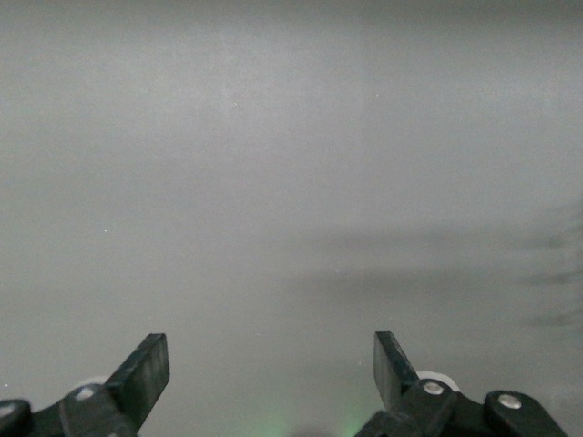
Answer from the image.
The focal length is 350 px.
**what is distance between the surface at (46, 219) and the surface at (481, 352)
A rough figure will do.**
81 cm

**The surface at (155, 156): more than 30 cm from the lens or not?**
yes

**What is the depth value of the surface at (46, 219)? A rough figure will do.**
60 cm

